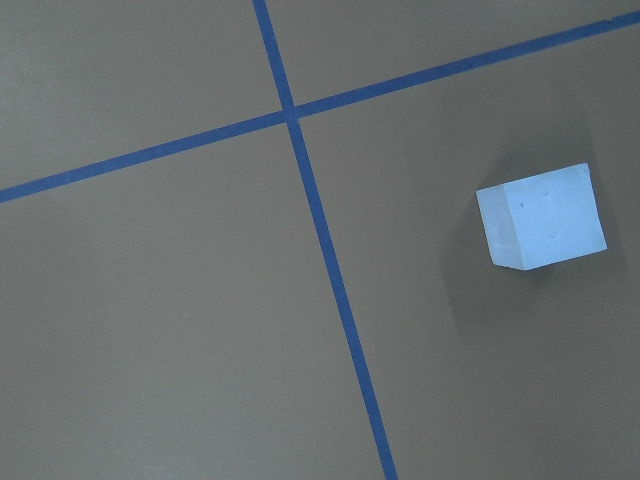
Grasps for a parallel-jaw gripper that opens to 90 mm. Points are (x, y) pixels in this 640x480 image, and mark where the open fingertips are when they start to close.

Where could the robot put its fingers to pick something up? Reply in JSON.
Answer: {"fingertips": [[520, 166], [548, 268]]}

